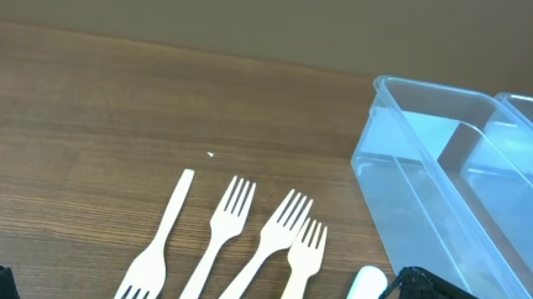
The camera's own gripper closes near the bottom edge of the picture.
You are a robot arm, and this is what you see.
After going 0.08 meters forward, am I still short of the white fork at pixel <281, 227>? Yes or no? Yes.
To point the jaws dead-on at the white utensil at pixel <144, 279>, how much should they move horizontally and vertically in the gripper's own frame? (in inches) The in-plane displacement from the gripper axis to the white utensil at pixel <144, 279> amounts to 1.7 inches left and 5.2 inches down.
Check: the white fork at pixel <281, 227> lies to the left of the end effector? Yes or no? No.
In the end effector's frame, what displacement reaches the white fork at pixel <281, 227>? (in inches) The fingertips will meet the white fork at pixel <281, 227> after a gripper-frame move of 2.4 inches right, 5.5 inches down and 8.0 inches forward.
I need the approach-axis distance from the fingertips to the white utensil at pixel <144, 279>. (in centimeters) The white utensil at pixel <144, 279> is 13.6 centimeters ahead.
